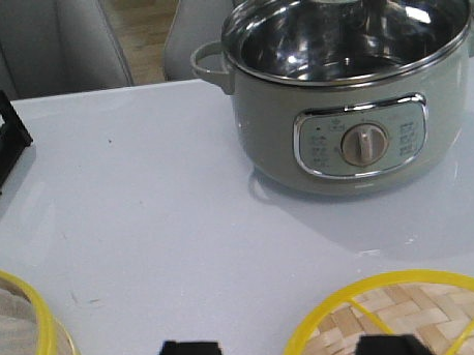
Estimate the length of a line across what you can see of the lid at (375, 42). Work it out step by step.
Actual size ≈ 22.2 cm
Endpoints: (223, 42), (461, 42)
Size in pixels = 461 − 223 = 238 px
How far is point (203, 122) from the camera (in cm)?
67.5
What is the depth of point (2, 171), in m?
0.634
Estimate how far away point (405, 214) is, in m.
0.511
